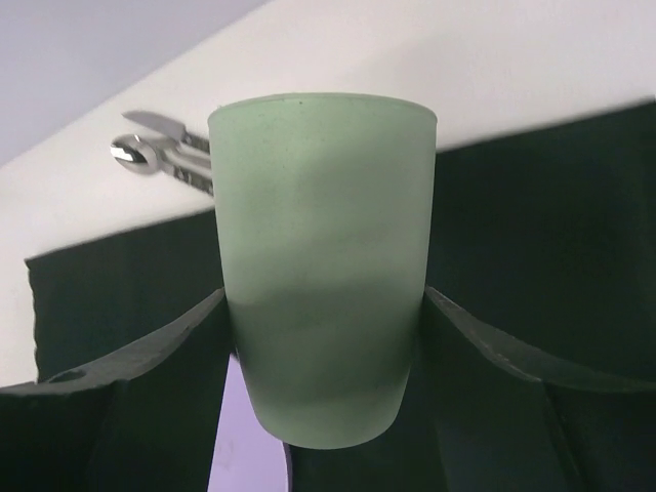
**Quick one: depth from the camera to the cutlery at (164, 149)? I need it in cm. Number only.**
42.1

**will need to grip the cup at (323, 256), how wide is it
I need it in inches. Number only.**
2.5

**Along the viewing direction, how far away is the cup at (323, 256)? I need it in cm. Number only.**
10.5

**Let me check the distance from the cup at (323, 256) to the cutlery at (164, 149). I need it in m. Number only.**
0.376

